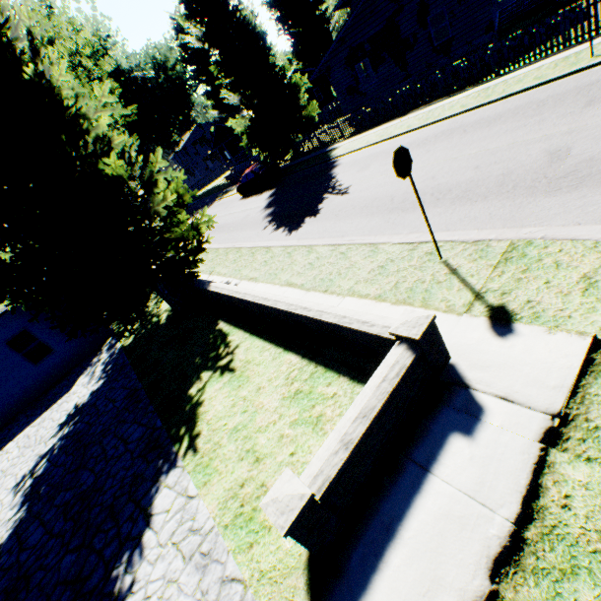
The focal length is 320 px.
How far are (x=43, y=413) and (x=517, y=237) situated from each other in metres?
15.7

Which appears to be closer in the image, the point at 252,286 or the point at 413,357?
the point at 413,357

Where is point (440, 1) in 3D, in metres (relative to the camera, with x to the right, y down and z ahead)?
(8.18, -17.42, 17.97)

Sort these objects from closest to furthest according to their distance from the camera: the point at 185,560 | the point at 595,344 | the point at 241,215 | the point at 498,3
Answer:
1. the point at 595,344
2. the point at 185,560
3. the point at 241,215
4. the point at 498,3

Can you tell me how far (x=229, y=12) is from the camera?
68.2ft

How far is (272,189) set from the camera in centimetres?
2219

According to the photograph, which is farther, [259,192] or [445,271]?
[259,192]

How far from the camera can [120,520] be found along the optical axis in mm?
5602

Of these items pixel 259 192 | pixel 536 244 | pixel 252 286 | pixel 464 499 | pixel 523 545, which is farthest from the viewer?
pixel 259 192

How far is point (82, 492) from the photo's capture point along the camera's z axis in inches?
269

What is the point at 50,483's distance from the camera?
7.81 m

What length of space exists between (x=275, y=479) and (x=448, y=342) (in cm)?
322

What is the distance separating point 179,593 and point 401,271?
244 inches

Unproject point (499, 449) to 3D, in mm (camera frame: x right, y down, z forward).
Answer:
(2087, 1563, 3317)

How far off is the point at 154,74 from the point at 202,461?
53.8 metres

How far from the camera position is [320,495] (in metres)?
3.25

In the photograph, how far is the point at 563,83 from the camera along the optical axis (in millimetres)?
9823

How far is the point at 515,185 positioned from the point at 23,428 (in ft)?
57.0

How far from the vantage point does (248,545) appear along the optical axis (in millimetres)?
4076

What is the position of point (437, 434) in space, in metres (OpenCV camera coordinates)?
(1.64, 1.58, 3.76)

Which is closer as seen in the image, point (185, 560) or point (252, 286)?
point (185, 560)

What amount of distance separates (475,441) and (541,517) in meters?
0.81

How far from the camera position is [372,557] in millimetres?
3211
